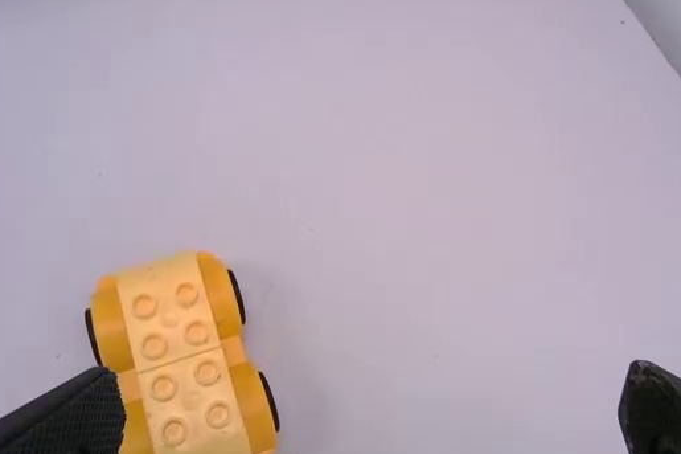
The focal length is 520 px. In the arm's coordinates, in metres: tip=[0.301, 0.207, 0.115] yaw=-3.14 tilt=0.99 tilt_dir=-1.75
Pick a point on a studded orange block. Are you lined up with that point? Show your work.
Studded orange block: pixel (163, 319)
Where the gripper would land if lowered straight down: (276, 451)
Error right in the picture ≈ -0.052 m
Error up in the picture ≈ 0.042 m
Picture right, in the arm's axes = (cos(yaw), sin(yaw)) = (cos(-3.14), sin(-3.14)) = (-1.000, -0.002)
Picture up, in the arm's axes = (-sin(yaw), cos(yaw)) = (0.002, -1.000)
Move = error right * picture right + error up * picture up = -0.052 * (-1.000, -0.002) + 0.042 * (0.002, -1.000) = (0.052, -0.042) m
Goal = tip + move = (0.301, 0.207) + (0.052, -0.042) = (0.353, 0.165) m
Length of the move = sqrt(0.052^2 + (-0.042)^2) = 0.067 m
Lined up (within 0.02 m)? 0.067 >= 0.02, so no
